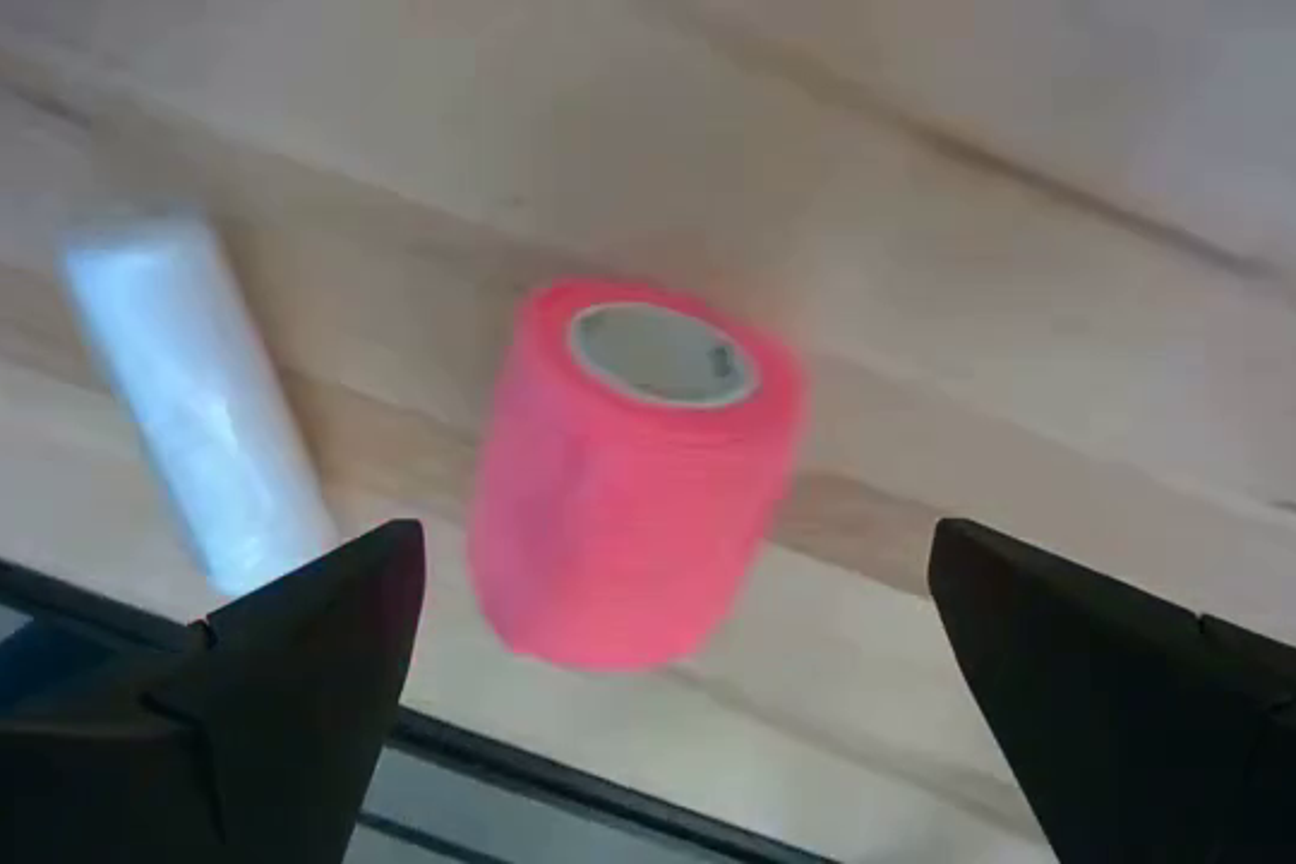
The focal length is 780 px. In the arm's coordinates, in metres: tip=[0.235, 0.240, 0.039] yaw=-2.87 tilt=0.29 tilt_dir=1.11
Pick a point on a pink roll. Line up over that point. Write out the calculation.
Pink roll: pixel (630, 469)
Going straight down, the gripper lands at: (709, 537)
Offset right in the picture ≈ -0.011 m
Offset up in the picture ≈ 0.012 m
Picture right, in the arm's axes = (cos(yaw), sin(yaw)) = (cos(-2.87), sin(-2.87)) = (-0.963, -0.268)
Picture up, in the arm's axes = (-sin(yaw), cos(yaw)) = (0.268, -0.963)
Move = offset right × picture right + offset up × picture up = -0.011 × (-0.963, -0.268) + 0.012 × (0.268, -0.963) = (0.014, -0.009) m
Target = tip + move = (0.235, 0.240) + (0.014, -0.009) = (0.249, 0.231) m
Distance to move = √(0.014² + (-0.009)²) = 0.017 m
Lined up to begin with (within 0.02 m)? 0.017 < 0.02, so yes
